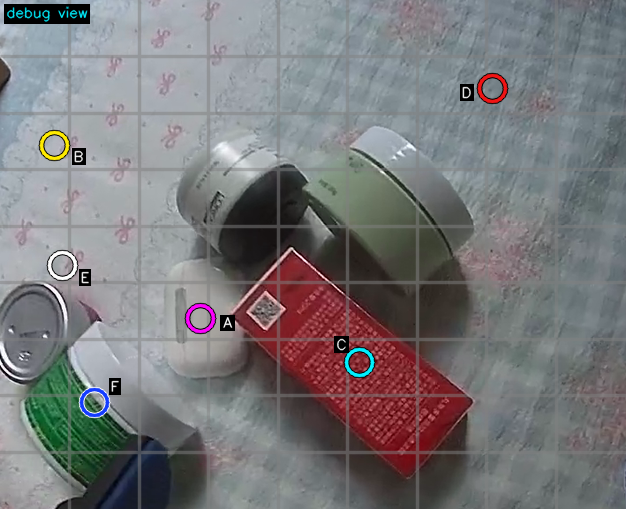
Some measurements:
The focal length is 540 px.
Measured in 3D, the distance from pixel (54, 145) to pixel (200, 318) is 17.1 cm.
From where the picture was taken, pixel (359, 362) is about 21.6 cm away.
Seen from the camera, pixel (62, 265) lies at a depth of 29.6 cm.
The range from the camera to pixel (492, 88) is 28.8 cm.
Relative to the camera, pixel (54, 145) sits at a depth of 32.4 cm.
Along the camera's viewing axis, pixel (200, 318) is 25.6 cm out.
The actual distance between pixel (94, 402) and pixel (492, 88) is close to 26.0 cm.
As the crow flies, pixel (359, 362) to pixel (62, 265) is 19.0 cm.
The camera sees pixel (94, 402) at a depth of 20.5 cm.
